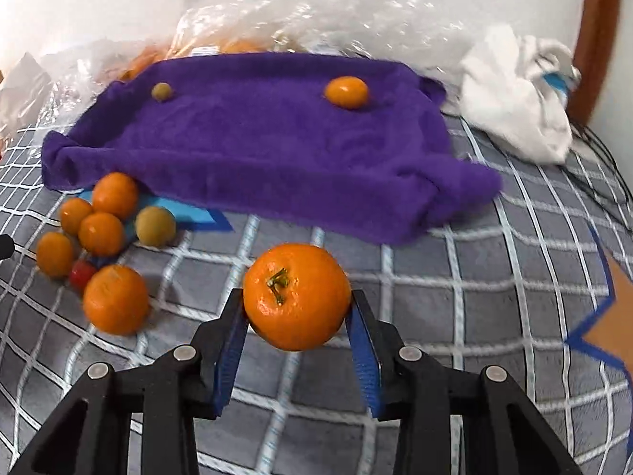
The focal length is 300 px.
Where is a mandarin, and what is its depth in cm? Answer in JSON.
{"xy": [297, 293], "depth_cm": 9.8}
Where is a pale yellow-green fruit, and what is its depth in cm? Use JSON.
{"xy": [156, 223], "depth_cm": 17.3}
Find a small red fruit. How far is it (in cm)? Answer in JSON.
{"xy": [81, 271], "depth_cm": 15.4}
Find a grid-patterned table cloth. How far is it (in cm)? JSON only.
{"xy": [497, 286], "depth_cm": 14.2}
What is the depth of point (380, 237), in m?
0.171
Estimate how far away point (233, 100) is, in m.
0.296
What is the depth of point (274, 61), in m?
0.310
